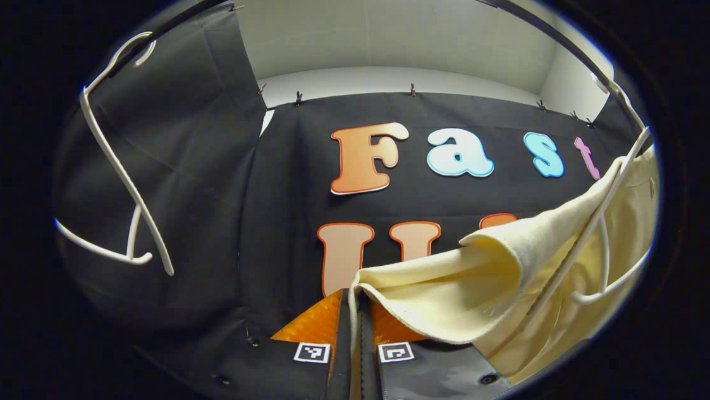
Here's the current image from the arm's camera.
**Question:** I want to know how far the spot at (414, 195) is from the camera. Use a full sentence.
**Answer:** The range from the camera to the spot at (414, 195) is 55.7 cm.

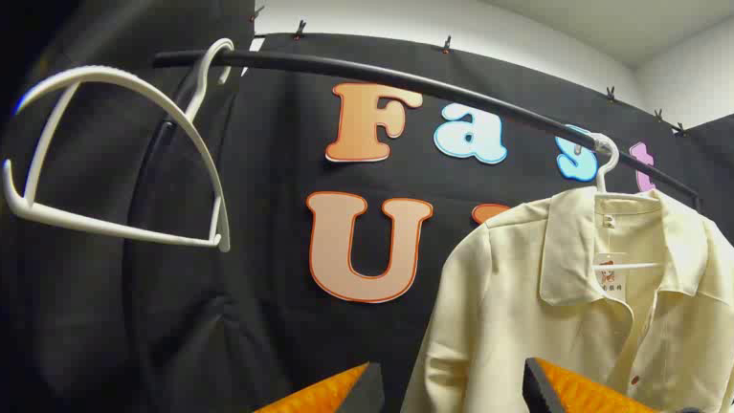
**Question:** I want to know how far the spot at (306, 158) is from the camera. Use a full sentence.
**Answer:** The range from the camera to the spot at (306, 158) is 87.3 cm.

